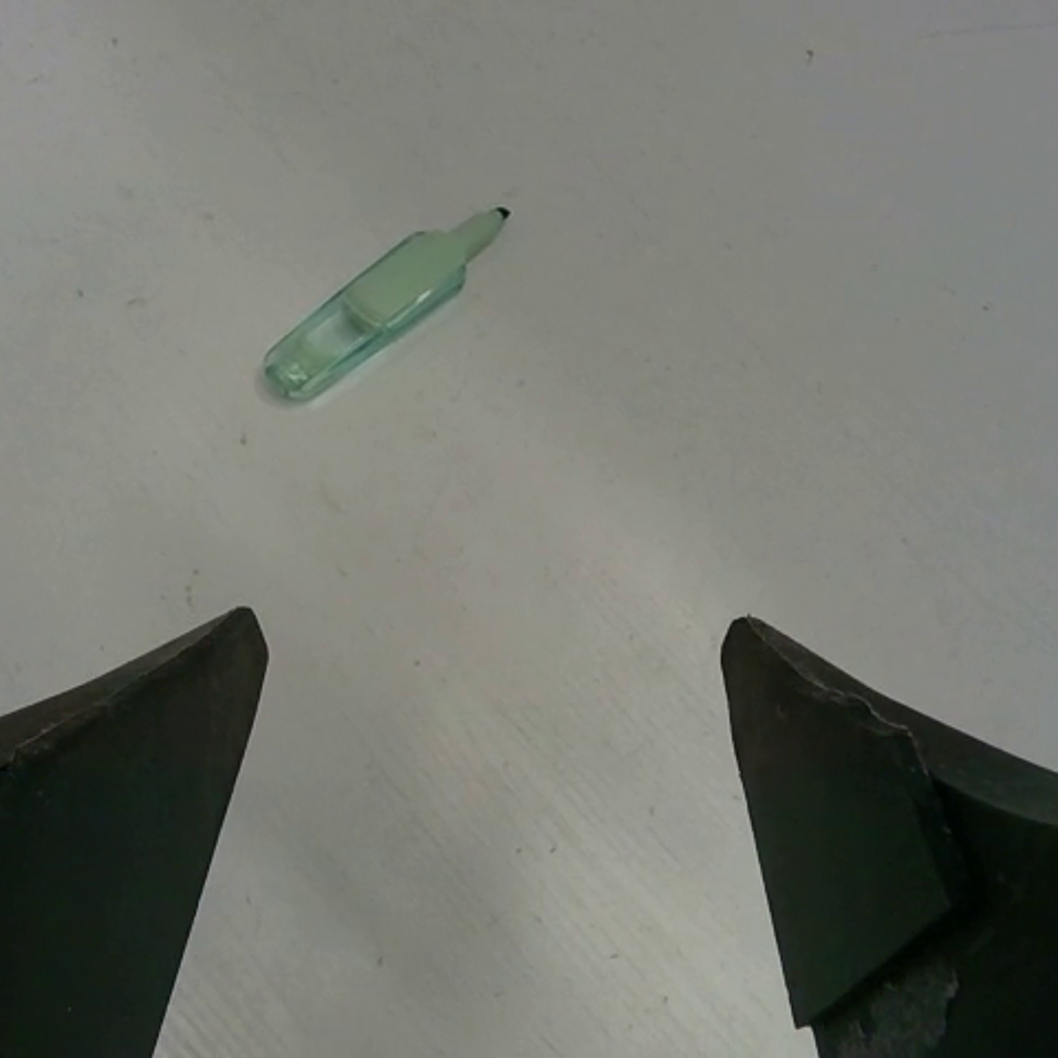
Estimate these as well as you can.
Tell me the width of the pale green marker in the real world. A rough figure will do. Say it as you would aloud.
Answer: twenty-five millimetres
